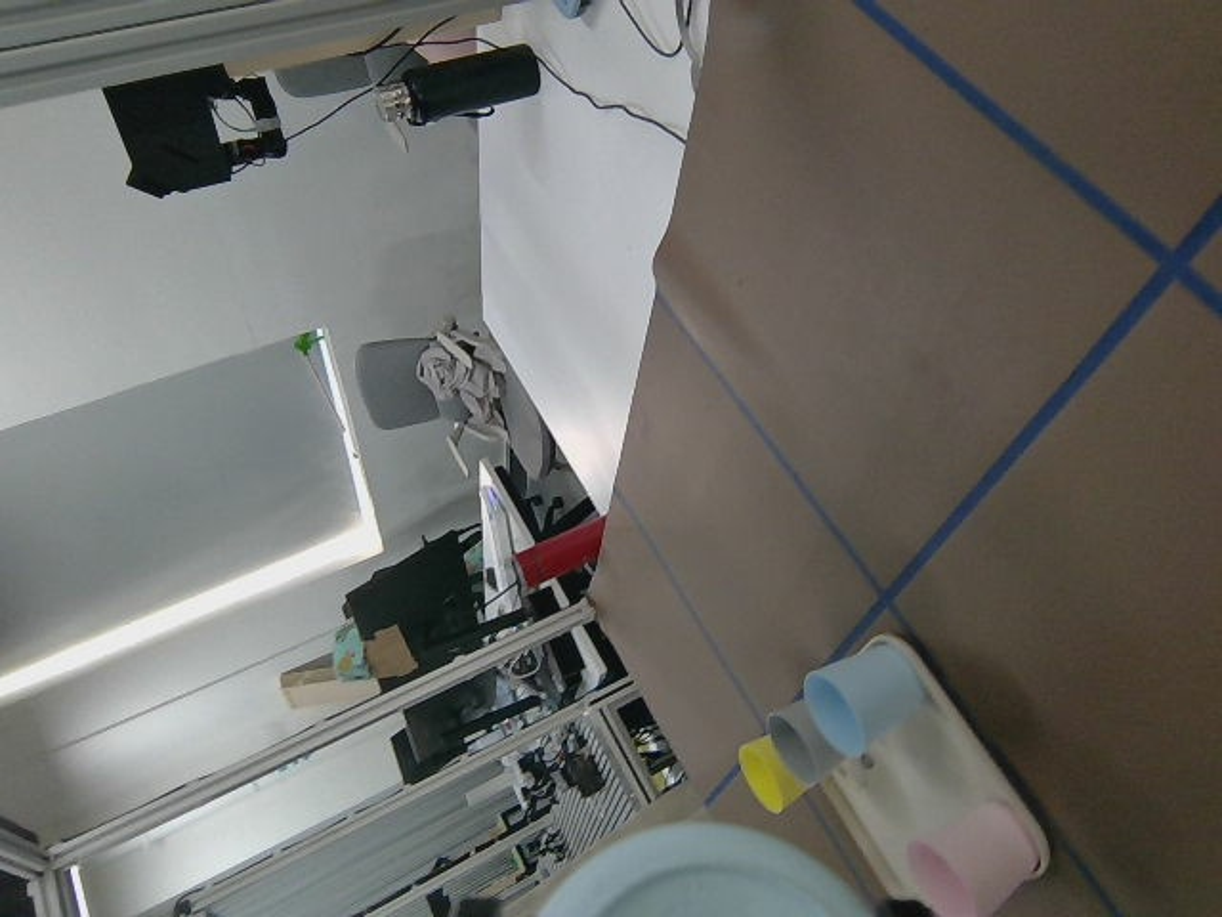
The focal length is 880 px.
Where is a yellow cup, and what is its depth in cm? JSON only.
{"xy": [774, 784], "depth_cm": 95.2}
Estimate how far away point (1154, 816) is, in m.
0.59
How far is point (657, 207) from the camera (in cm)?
109.8
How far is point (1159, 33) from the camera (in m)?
0.41
